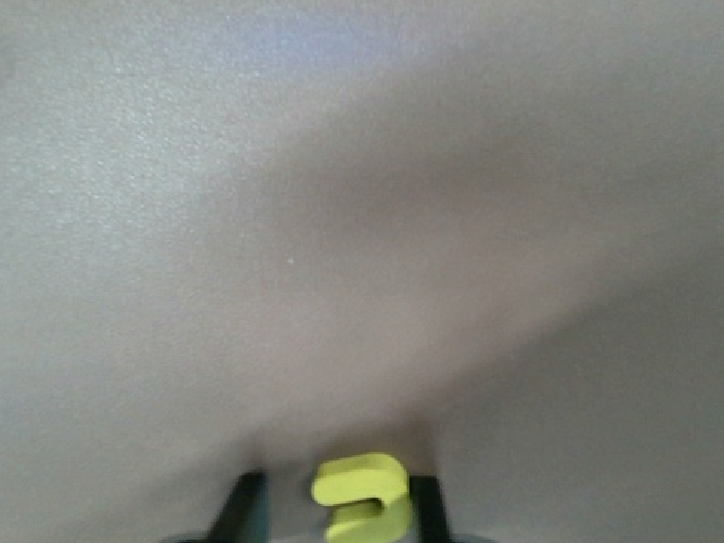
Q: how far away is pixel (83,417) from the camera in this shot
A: 151 millimeters
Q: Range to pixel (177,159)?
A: 137 millimeters
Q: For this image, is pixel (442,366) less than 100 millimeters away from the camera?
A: Nope
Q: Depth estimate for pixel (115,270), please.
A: 143 millimeters
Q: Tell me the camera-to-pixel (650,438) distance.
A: 147 millimeters
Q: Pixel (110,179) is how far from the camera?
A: 139 millimeters
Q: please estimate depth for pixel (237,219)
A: 140 millimeters
